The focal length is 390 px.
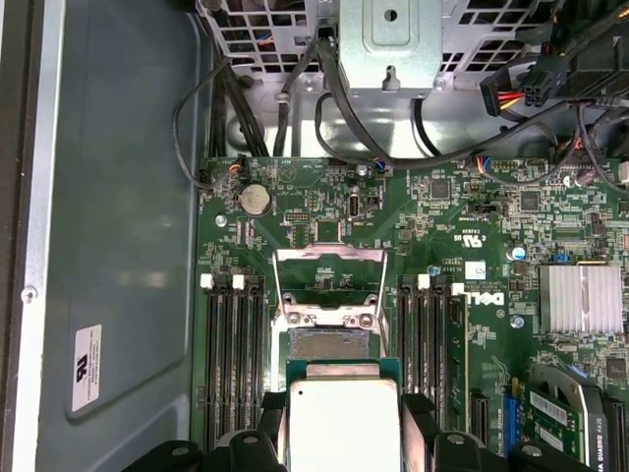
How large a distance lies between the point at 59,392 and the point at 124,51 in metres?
0.141

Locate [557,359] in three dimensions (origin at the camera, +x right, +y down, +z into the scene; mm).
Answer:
(155, 75, 246)

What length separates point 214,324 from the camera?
25.5 cm

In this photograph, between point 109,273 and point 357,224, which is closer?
point 109,273

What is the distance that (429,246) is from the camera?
25.5cm

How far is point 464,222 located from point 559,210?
6.3 centimetres

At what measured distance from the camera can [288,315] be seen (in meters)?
0.251

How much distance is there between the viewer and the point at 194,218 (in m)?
0.260

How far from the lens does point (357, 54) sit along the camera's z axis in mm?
182

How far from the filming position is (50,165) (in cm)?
11.6

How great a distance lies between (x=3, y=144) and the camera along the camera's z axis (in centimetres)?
11.6

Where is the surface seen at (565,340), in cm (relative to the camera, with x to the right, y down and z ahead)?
(16.0, 6.3, 24.6)

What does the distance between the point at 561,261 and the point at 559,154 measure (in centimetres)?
6.9

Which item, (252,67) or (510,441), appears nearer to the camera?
(510,441)

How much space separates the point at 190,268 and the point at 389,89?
0.165 m

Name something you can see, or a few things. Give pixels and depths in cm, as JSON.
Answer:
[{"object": "cpu", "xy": [343, 426], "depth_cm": 14.2}]

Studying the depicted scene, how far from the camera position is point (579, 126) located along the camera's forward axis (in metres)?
0.241

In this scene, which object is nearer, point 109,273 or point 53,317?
point 53,317
